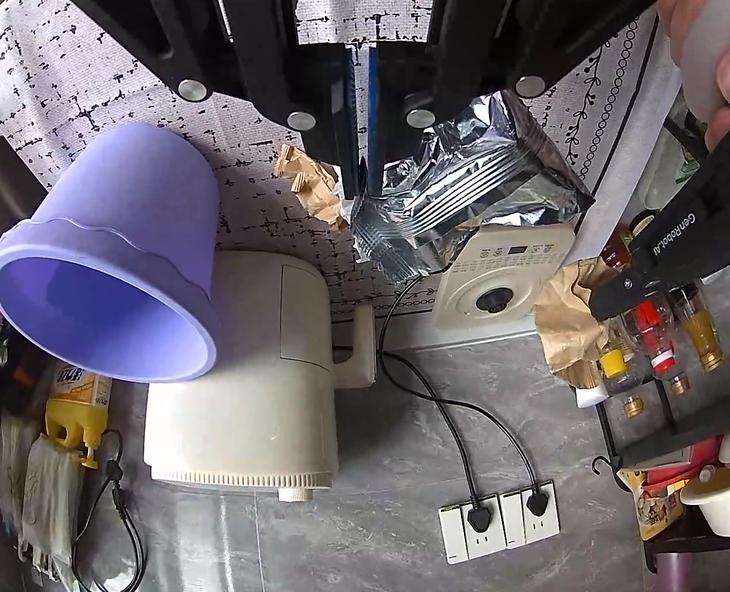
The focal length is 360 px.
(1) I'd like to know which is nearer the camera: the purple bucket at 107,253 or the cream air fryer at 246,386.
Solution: the purple bucket
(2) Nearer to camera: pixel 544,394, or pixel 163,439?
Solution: pixel 163,439
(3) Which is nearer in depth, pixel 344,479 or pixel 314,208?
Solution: pixel 314,208
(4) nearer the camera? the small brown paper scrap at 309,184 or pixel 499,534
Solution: the small brown paper scrap at 309,184
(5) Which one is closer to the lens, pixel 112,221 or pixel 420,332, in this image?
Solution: pixel 112,221
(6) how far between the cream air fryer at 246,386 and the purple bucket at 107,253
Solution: 185 millimetres
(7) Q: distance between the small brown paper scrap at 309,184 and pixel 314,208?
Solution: 23 millimetres
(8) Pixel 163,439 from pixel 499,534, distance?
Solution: 442 millimetres
